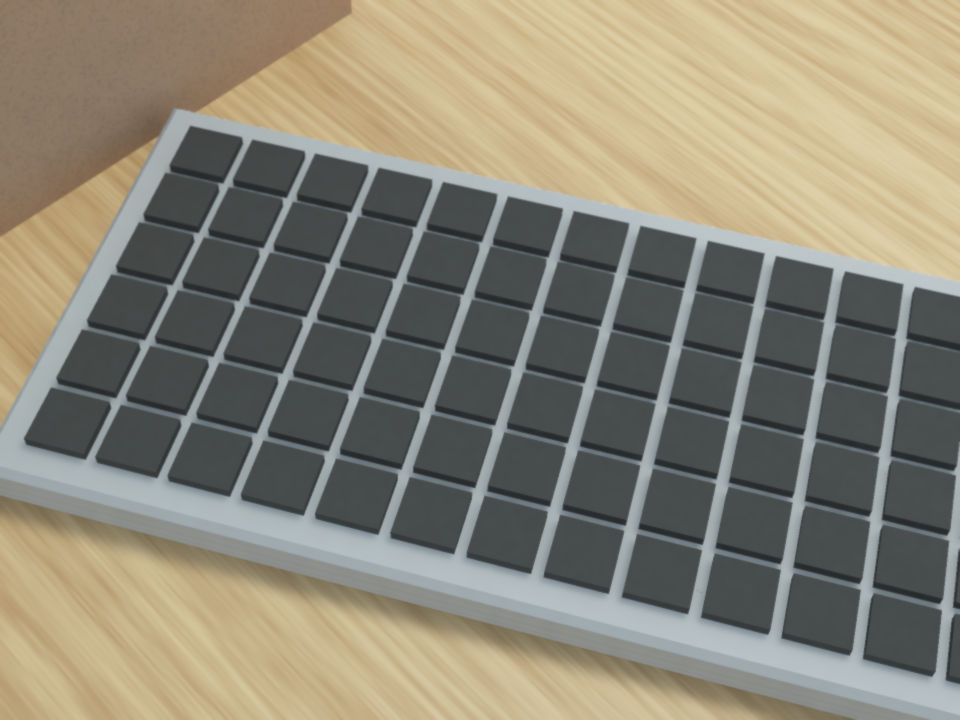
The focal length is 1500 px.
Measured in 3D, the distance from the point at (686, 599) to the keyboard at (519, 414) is 6.4 cm.
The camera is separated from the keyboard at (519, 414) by 37.9 cm.
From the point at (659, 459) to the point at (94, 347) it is 14.8 cm.
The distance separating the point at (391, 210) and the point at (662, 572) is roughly 13.0 cm.
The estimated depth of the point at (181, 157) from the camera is 42.6 cm.
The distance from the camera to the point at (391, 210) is 41.6 cm.
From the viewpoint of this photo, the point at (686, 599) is 35.0 cm away.
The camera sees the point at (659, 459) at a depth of 37.2 cm.
